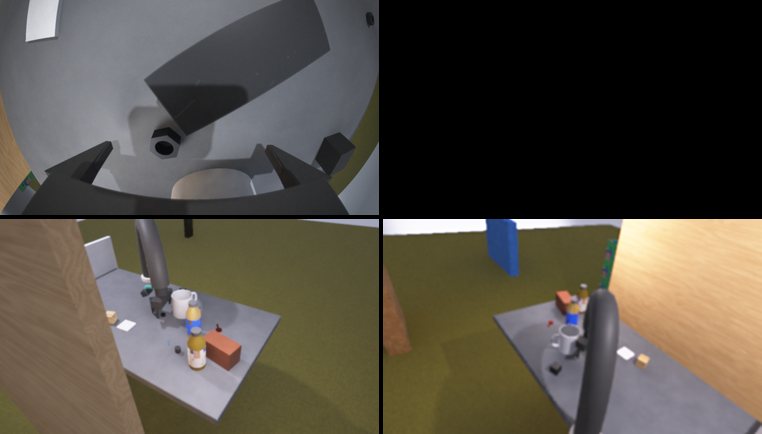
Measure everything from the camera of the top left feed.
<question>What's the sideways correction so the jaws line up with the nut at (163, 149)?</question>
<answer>left by 1.8 centimetres</answer>
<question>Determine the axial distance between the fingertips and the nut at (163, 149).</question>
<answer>0.8 centimetres</answer>
